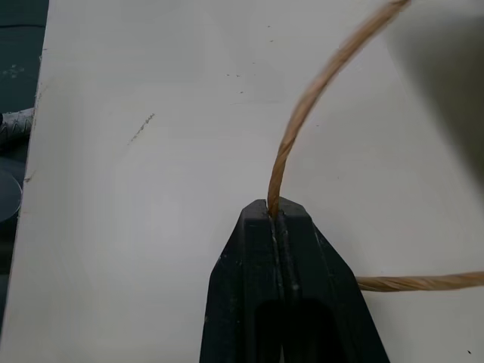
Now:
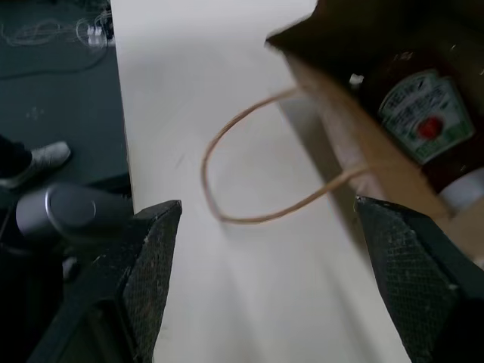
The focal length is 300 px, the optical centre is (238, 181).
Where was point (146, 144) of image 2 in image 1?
[83, 89]
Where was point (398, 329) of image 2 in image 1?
on the gripper
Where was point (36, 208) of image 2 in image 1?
out of view
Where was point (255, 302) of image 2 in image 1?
out of view
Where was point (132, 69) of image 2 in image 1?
out of view
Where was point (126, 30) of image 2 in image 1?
out of view
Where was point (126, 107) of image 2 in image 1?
[58, 20]
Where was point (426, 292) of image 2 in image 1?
on the gripper
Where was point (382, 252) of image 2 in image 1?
on the gripper
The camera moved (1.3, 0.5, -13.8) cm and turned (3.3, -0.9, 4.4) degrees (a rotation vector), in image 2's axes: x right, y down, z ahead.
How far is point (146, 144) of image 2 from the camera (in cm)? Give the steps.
Same point in image 1: (83, 89)
Lens distortion: small
With the camera's turn undone = (83, 89) rotated by (-3.3, 0.9, -4.4) degrees = (85, 120)
Disparity in x = 85 - 146 = -61 px
Pixels from centre = 85 - 238 = -153 px
Depth = (focal length * move right - pixels from centre * move ahead) / disparity = (300 * 1.3 - (-153) * (-13.8)) / (-61) = (390 - 2111.4) / (-61) = -1721.4 / (-61) = 28.2 cm
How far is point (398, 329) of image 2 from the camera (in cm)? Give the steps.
Same point in image 1: it moves with the camera, so can't triangulate
Depth ~ 7.6 cm
